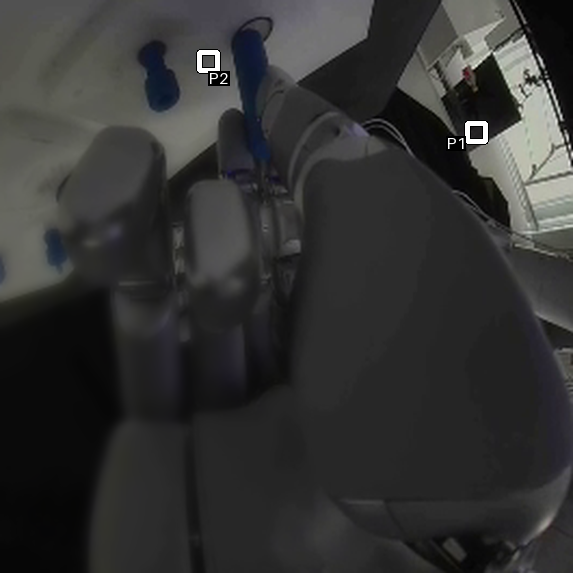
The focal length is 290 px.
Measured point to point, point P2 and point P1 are 1.75 metres apart.
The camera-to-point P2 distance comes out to 0.12 metres.
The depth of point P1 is 1.33 metres.
